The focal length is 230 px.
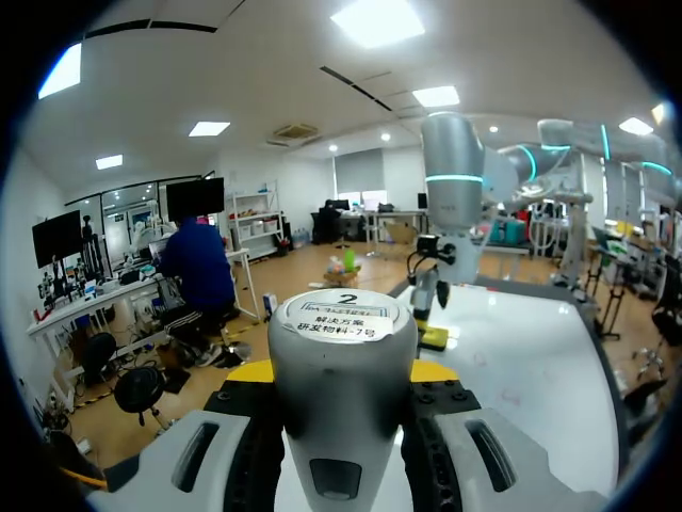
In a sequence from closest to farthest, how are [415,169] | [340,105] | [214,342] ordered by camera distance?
1. [214,342]
2. [340,105]
3. [415,169]

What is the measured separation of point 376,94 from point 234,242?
268.1 cm

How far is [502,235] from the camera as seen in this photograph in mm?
1357

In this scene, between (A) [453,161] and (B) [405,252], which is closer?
(A) [453,161]

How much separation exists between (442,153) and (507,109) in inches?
152.23

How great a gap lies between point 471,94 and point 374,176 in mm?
3445

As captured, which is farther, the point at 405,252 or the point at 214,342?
the point at 405,252

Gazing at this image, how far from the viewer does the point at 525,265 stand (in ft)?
9.623

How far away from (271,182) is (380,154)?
278.2 cm

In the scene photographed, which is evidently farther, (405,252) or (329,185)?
(329,185)

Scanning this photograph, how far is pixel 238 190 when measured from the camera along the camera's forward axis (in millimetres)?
4307

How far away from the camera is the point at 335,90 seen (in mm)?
2321

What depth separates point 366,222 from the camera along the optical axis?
5.140 metres

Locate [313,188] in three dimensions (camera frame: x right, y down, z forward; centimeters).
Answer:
(-87.8, -202.4, 574.7)

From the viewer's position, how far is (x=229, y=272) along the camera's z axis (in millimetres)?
1456

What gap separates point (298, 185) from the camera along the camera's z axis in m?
5.421

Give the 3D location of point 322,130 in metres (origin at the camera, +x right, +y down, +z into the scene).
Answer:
(-0.489, -2.678, 3.949)

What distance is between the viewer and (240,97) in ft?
6.728

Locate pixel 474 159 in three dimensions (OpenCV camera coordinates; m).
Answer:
(0.196, -0.160, 0.279)

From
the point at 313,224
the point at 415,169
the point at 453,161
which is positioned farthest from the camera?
the point at 313,224

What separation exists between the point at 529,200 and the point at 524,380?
1.476 m

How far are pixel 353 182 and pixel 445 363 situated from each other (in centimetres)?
583.2

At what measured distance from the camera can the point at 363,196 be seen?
5.682 meters
